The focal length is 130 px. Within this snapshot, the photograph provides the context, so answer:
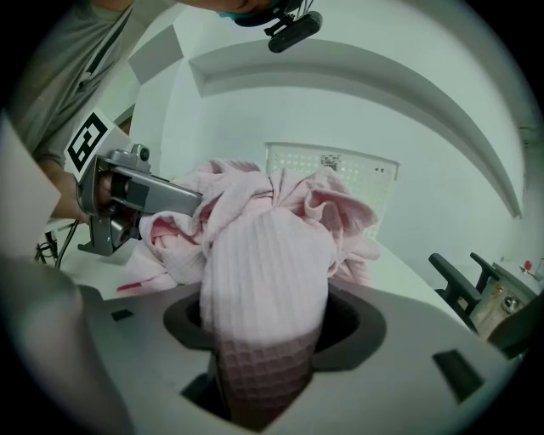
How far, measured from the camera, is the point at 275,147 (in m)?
0.277

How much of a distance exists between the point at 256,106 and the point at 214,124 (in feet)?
0.719

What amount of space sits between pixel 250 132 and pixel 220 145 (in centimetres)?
15.6

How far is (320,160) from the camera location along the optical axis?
10.22 inches

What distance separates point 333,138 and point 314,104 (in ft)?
0.564

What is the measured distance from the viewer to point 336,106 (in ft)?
1.338

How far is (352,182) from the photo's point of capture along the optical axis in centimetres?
25.4

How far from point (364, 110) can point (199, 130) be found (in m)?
0.787

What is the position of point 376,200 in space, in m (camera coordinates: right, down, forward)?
(0.246, -0.037, 0.248)

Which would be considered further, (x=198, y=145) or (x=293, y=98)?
(x=198, y=145)

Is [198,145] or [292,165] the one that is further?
[198,145]

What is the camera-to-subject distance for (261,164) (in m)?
0.528

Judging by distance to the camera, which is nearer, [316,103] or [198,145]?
[316,103]

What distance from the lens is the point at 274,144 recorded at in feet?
0.905

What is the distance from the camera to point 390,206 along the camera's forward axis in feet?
1.505

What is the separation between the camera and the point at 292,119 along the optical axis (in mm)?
458

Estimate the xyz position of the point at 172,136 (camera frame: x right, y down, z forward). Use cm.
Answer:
(-42.9, -34.8, 41.6)
